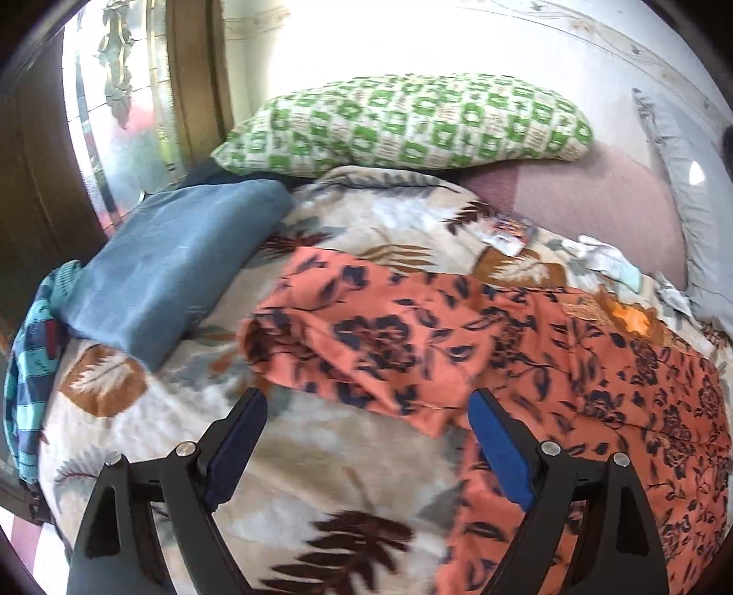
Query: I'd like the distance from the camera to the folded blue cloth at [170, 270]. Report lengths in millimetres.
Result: The depth is 241 mm.
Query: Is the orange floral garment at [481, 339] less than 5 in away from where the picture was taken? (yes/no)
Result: No.
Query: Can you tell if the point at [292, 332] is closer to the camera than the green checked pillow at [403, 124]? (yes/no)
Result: Yes.
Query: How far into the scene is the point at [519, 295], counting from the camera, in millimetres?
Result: About 287 mm.
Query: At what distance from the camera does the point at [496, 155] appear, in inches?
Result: The depth is 14.3 in.
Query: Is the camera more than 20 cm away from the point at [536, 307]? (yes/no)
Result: Yes.
